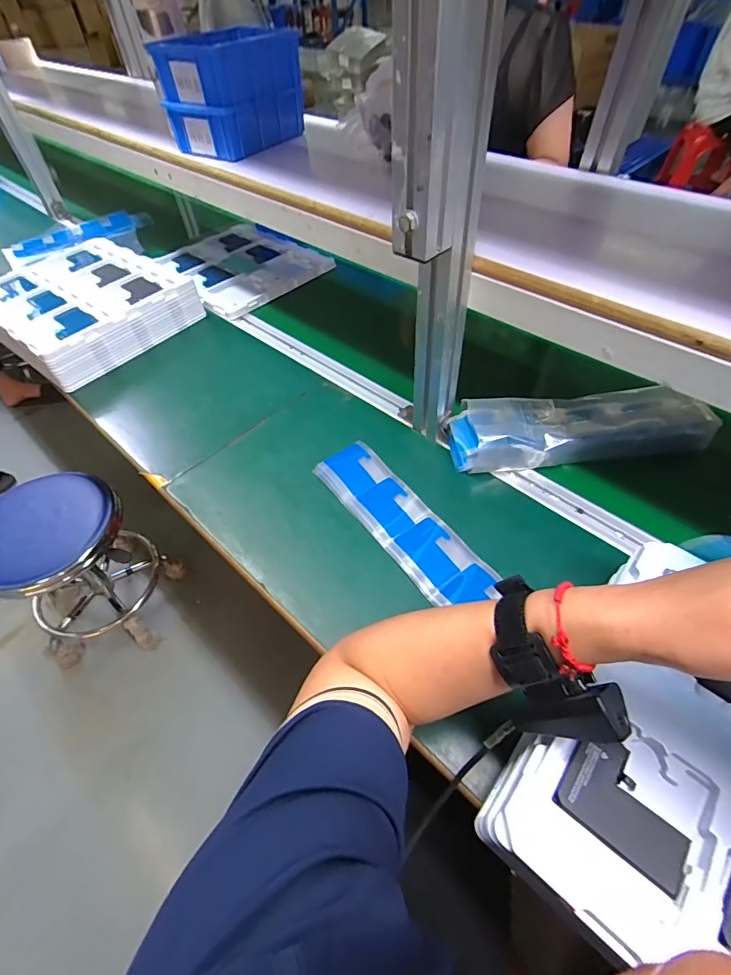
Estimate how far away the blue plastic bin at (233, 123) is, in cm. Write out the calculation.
Edge pixels: (172, 134), (304, 121)
Actual size: about 20.5 cm
Size in pixels = sqrt((304 - 172)^2 + (134 - 121)^2) = 133 px
Focal length: about 440 px
Distance = focal length * actual size / size in pixels = 440 * 20.5 / 133 = 67.8 cm
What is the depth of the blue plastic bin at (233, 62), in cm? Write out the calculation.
Edge pixels: (157, 79), (299, 56)
Actual size: about 20.7 cm
Size in pixels = sqrt((299 - 157)^2 + (79 - 56)^2) = 144 px
Distance = focal length * actual size / size in pixels = 440 * 20.7 / 144 = 63.2 cm
